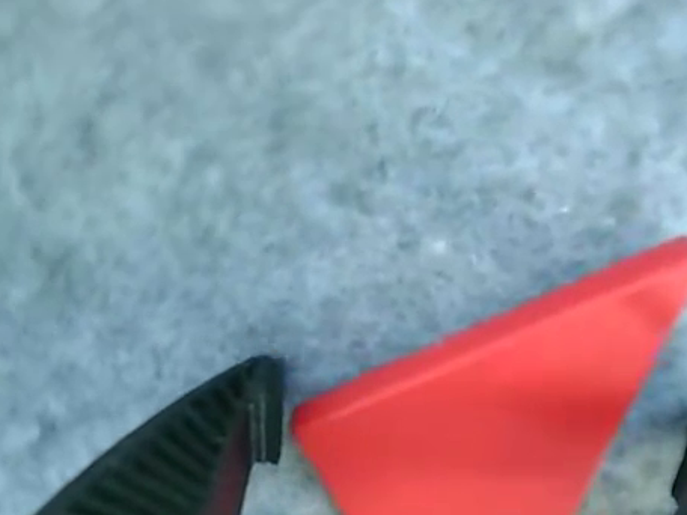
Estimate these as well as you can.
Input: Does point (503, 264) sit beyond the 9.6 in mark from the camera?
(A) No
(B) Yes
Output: A
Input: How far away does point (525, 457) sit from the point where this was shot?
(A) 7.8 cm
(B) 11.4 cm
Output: B
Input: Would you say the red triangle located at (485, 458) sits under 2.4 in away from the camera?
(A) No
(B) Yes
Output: A
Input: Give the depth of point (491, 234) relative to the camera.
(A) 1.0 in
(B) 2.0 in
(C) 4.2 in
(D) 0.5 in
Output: C
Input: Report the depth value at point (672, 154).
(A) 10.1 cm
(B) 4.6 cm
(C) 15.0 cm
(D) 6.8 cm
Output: A
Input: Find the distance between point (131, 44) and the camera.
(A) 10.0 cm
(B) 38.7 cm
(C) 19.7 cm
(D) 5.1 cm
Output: A
